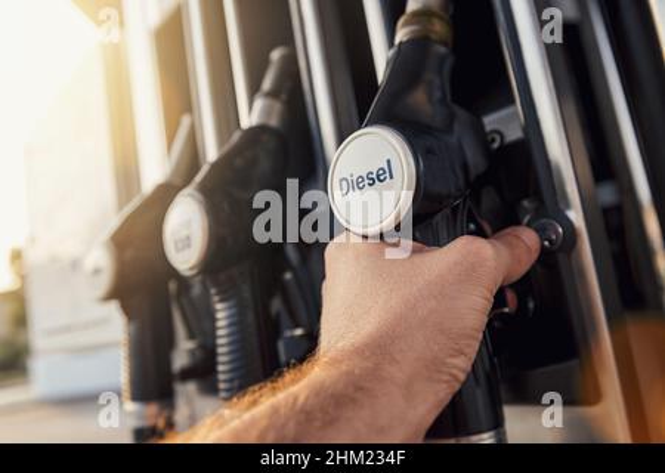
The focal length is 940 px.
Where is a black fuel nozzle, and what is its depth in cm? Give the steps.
Pixel: (423, 185)
Edge pixels: (402, 16), (464, 439)
Size in the image = √((464 - 402)² + (439 - 16)²) = 428 px
Real size ≈ 32.0 cm
Distance from the camera = focal length × real size / size in the image = 940 × 32.0 / 428 = 70.3 cm
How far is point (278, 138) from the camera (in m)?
0.929
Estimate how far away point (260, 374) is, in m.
0.905
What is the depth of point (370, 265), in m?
0.718
